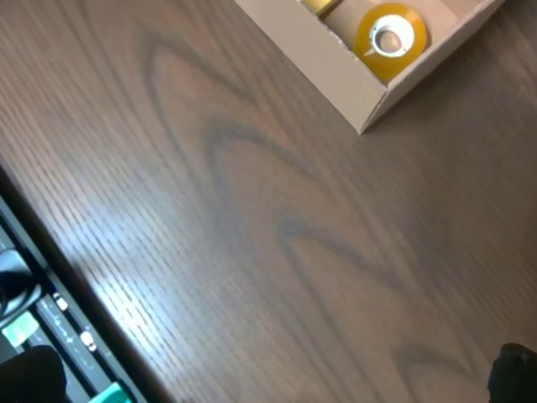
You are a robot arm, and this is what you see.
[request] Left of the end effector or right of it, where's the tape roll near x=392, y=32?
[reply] right
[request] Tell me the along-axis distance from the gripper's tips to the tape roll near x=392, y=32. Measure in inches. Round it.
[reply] 13
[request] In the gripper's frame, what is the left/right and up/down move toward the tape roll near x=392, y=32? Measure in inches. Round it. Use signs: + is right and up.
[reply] (4, 2)
